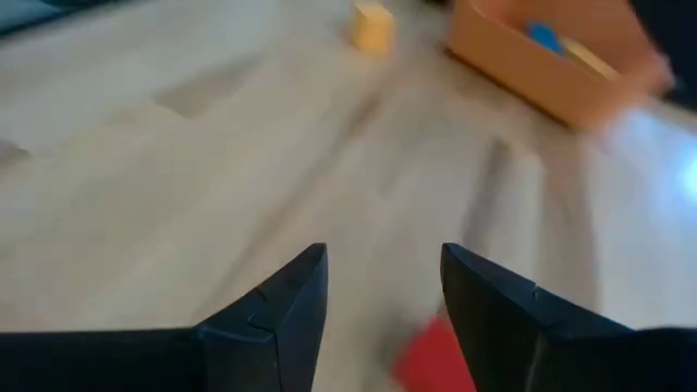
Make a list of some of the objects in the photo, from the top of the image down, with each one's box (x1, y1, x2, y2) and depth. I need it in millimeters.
orange box: [447, 0, 673, 130]; 318 mm
yellow wooden block: [352, 3, 394, 53]; 315 mm
red block: [393, 317, 476, 392]; 159 mm

